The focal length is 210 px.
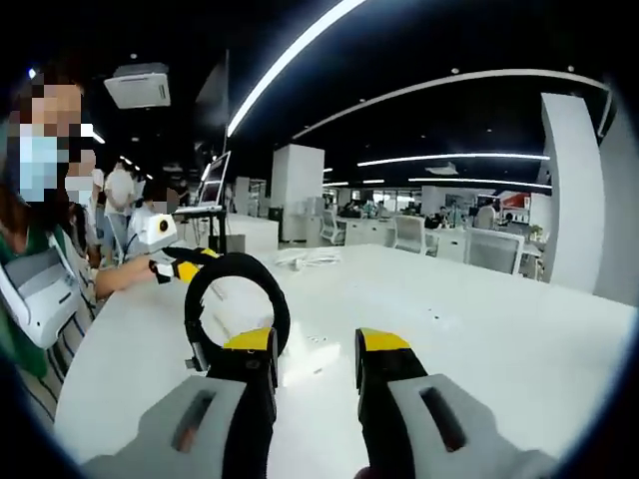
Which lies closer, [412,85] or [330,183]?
[412,85]

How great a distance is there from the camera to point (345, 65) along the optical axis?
1.93 metres

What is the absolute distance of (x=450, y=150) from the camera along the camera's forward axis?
3657mm

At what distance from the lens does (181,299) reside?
36.0 cm

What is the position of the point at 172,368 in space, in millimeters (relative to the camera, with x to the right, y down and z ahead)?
(-181, 161, 176)

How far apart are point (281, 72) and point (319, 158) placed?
3.26m

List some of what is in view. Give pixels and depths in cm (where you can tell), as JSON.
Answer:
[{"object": "screen", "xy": [215, 180], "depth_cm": 86.4}, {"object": "person", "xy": [36, 240]}, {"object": "strip", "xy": [283, 308], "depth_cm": 17.2}]

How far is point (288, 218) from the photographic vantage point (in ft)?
16.19

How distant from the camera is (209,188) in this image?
90.7 centimetres

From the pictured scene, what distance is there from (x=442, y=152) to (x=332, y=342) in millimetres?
5016

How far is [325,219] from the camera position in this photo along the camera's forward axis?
13.040ft

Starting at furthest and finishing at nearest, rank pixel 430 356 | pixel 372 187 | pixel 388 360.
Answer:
pixel 372 187, pixel 430 356, pixel 388 360

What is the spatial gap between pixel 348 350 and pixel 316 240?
3.98m

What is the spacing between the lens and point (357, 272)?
642mm

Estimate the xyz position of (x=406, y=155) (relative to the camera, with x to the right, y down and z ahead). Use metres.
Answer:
(2.111, -1.992, 4.440)

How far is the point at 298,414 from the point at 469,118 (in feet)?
12.48

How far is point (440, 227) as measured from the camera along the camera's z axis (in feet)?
9.23

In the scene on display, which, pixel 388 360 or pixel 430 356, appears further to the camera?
pixel 430 356
